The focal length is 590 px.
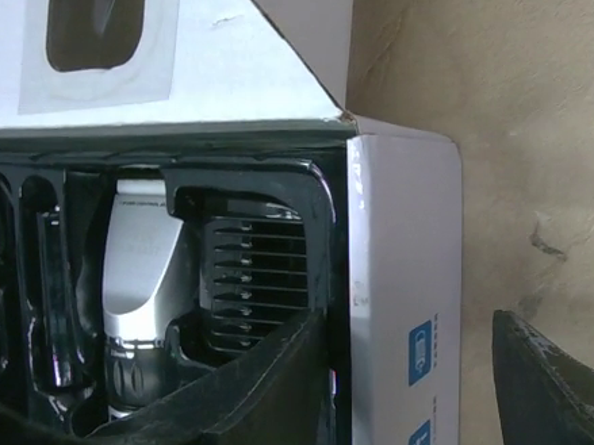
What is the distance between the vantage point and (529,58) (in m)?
0.166

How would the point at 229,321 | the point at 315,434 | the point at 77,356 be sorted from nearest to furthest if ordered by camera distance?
the point at 315,434 < the point at 229,321 < the point at 77,356

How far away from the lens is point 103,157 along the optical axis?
169mm

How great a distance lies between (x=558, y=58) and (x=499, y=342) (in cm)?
8.7

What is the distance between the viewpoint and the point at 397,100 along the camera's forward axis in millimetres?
195

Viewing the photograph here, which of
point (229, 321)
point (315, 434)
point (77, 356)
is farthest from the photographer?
point (77, 356)

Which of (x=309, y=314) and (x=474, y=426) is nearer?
(x=309, y=314)

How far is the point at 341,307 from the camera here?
0.131 metres

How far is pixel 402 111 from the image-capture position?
0.193 m

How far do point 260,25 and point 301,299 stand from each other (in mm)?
64

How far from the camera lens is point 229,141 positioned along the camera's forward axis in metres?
0.146

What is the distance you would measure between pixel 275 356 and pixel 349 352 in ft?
0.088

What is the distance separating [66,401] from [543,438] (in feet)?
0.478

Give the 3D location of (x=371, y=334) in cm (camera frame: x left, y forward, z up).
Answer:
(-1.6, 12.7, -2.4)

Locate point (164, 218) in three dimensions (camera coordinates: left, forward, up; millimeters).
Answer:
(35, 171, 1)

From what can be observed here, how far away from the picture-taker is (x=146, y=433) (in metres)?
0.074

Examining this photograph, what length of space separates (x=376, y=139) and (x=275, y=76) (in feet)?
0.084

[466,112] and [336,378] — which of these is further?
[466,112]

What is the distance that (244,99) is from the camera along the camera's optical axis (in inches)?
5.30

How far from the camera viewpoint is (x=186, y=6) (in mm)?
144

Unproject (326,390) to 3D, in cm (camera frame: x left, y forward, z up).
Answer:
(-0.7, 13.3, -3.8)

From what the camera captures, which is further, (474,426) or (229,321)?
(474,426)

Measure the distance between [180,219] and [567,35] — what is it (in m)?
0.119
